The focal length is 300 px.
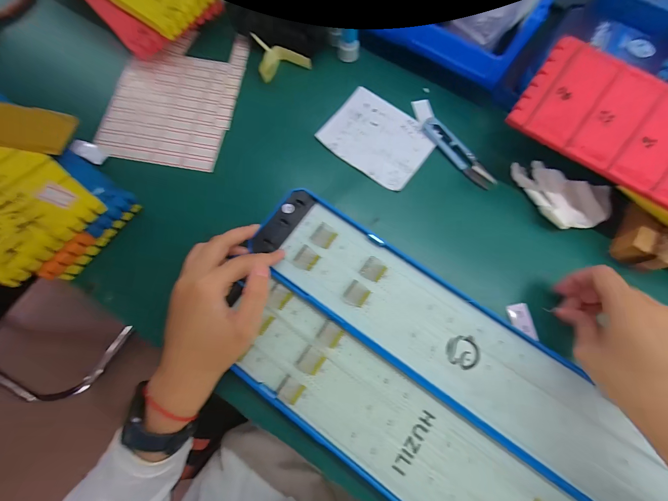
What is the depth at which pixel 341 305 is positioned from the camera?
0.917ft

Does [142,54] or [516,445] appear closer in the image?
[516,445]

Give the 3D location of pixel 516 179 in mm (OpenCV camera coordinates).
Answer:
(199, -78, 326)

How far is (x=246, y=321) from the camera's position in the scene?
22.4 centimetres

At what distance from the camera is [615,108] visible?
0.850 ft

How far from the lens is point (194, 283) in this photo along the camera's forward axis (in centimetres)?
22.6

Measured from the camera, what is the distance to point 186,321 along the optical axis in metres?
0.226

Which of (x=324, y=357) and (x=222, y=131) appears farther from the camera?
(x=222, y=131)

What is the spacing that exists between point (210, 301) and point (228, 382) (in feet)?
0.255

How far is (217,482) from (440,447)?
9.77 inches

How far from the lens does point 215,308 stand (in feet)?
0.749

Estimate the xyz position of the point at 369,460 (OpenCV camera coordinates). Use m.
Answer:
(0.029, 0.172, 0.244)

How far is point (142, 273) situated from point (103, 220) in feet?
0.227

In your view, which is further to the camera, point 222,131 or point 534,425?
point 222,131

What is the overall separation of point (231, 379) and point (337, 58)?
0.380 m

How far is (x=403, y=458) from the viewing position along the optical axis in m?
0.245

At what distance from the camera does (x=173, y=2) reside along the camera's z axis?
1.076ft

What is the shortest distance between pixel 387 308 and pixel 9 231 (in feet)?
1.100

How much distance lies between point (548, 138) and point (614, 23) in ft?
0.525

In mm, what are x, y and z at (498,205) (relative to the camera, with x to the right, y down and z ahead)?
(191, -52, 347)

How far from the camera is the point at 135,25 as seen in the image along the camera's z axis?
1.070 feet
